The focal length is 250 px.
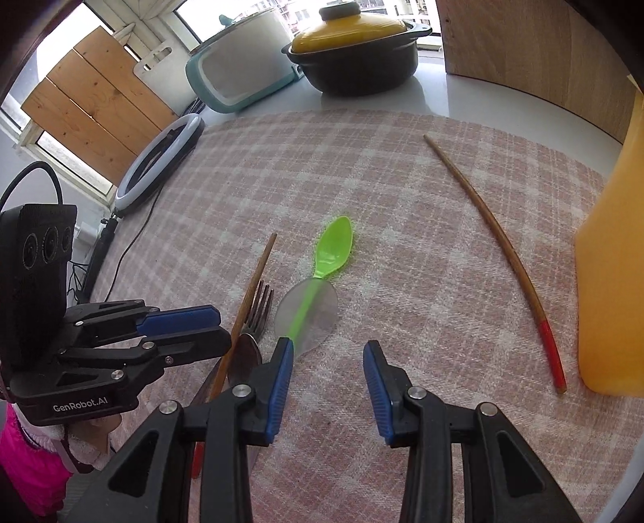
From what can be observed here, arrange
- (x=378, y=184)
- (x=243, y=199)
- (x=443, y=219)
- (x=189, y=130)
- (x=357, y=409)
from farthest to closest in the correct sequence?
(x=189, y=130), (x=243, y=199), (x=378, y=184), (x=443, y=219), (x=357, y=409)

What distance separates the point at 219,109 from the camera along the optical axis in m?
0.30

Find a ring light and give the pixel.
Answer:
(161, 161)

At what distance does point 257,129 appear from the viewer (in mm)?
279

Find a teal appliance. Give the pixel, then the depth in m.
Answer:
(238, 77), 0.270 m

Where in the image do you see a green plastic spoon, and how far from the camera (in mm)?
(334,246), 167 mm

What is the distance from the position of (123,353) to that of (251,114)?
0.37m

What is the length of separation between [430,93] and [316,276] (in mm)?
251

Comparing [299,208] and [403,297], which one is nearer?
[403,297]

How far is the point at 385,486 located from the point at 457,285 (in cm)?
13.2

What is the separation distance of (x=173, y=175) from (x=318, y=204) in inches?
12.14

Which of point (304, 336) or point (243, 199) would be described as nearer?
point (304, 336)

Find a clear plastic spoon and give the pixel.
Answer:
(306, 318)

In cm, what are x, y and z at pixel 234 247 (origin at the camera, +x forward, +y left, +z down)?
(21.1, 8.1, -2.9)

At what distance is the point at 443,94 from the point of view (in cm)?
19.8

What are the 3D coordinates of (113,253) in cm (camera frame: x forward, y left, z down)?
(34.4, 40.6, -5.1)

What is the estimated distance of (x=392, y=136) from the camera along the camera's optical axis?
0.19 metres

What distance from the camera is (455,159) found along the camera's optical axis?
164 mm

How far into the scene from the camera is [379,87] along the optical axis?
0.721ft

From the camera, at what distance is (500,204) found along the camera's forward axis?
0.14 metres

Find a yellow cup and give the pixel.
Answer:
(612, 282)

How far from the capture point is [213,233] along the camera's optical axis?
22.9 cm

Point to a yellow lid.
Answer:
[356,31]
